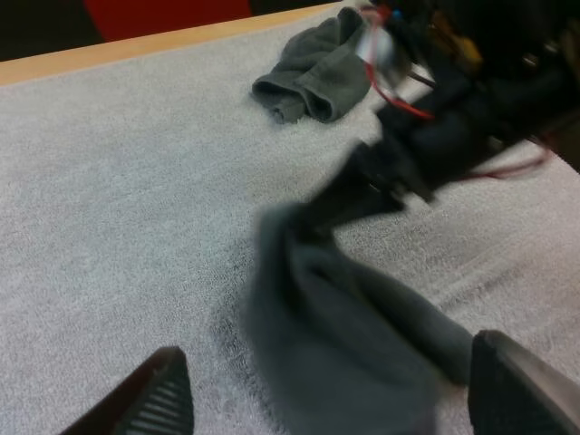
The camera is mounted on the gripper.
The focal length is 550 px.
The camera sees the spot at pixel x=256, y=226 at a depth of 44.9 cm.
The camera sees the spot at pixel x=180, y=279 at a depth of 40.3 cm.
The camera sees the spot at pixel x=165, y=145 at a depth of 47.4 cm.
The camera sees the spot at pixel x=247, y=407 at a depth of 35.8 cm.
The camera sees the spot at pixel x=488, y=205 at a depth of 53.3 cm.
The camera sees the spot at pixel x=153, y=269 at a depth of 40.3 cm.
